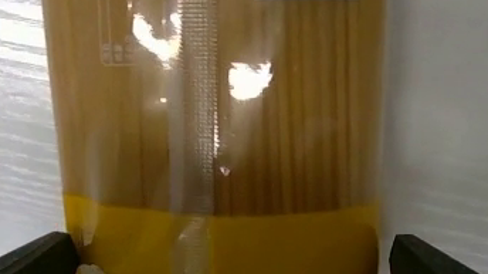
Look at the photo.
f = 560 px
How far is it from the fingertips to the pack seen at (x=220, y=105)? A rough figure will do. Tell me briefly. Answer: The pack sits 4 centimetres from the gripper's fingertips.
